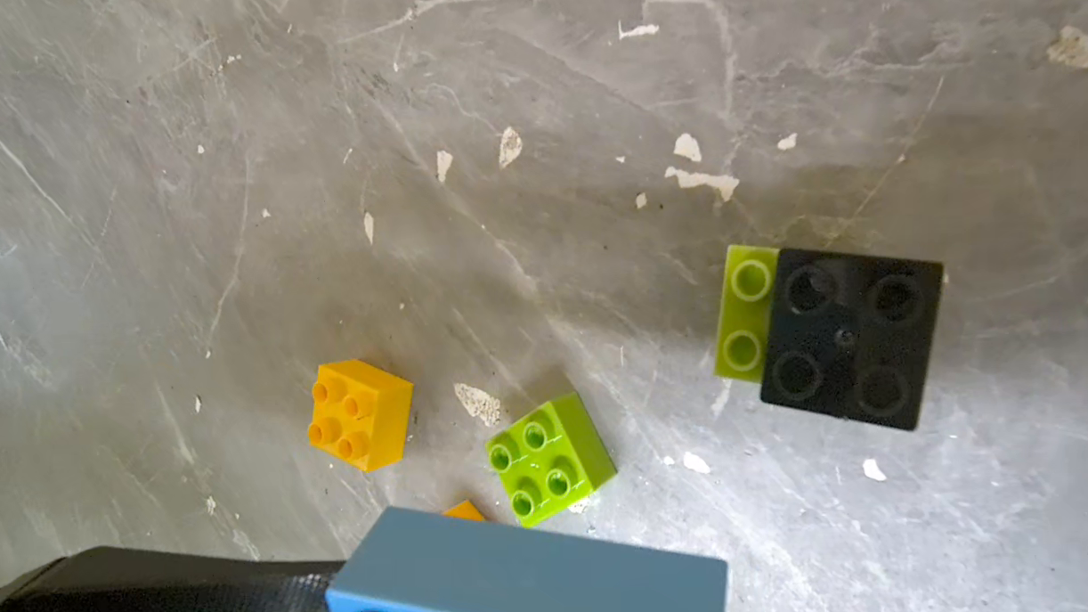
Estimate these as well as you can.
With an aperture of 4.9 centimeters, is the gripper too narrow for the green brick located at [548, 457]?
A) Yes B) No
B)
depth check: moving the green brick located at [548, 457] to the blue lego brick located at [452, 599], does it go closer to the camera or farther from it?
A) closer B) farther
A)
